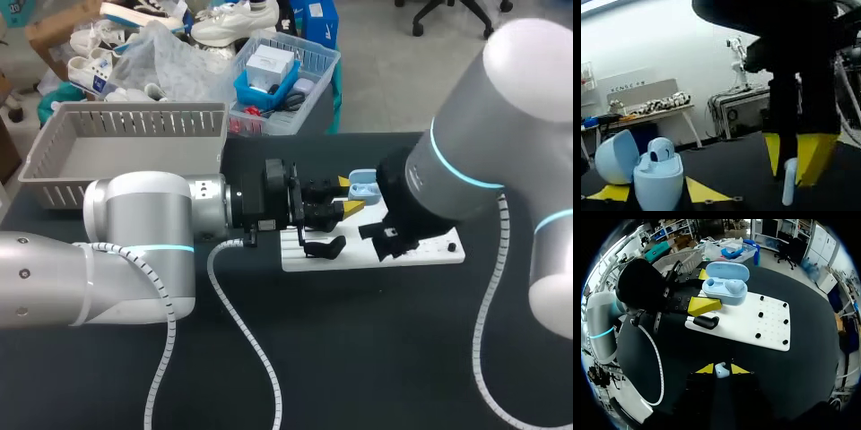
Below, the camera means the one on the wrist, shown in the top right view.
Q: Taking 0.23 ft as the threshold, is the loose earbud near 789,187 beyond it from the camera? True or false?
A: true
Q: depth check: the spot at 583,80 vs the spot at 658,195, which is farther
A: spot at 583,80
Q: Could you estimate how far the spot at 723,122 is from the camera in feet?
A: 8
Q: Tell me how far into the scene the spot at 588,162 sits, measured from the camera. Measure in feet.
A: 8
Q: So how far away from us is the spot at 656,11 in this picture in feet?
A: 10
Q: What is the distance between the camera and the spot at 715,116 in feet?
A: 9
